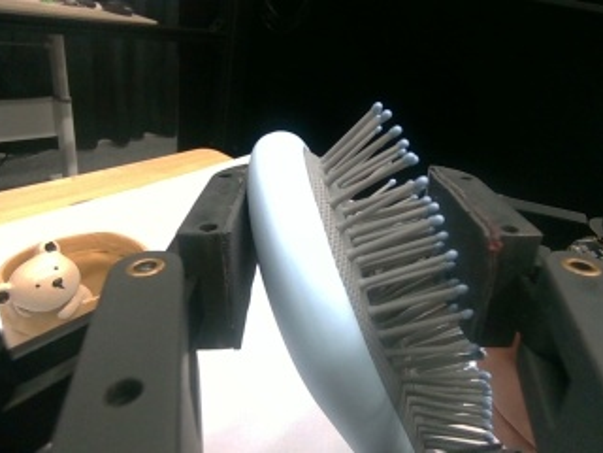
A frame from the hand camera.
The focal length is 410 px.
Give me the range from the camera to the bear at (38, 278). 18.9 cm
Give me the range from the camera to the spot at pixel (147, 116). 227.2 cm
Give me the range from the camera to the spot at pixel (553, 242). 14.4 cm
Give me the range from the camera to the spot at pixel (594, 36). 87.8 cm
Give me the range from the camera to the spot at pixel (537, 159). 101.6 cm
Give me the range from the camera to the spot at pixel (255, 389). 27.4 cm
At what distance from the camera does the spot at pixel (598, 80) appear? 89.6 cm
